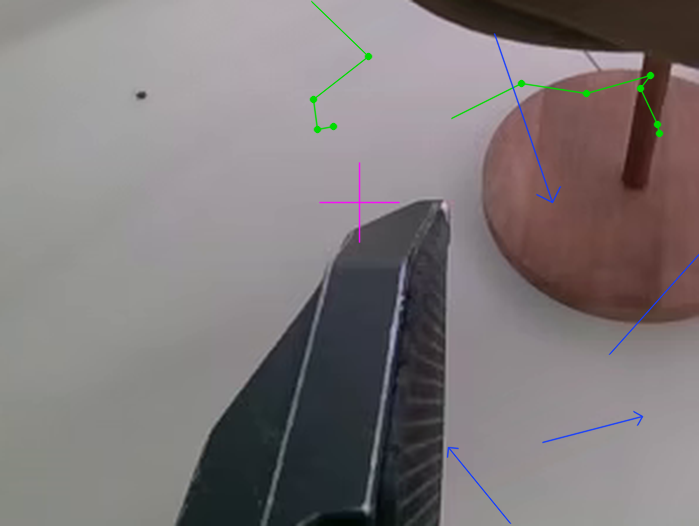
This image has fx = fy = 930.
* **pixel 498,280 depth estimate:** 41 cm
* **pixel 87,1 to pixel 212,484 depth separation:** 47 cm
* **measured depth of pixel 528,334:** 39 cm
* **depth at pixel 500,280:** 40 cm
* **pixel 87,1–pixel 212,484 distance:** 52 cm
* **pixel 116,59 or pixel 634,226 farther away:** Pixel 116,59
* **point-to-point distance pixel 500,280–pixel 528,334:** 3 cm
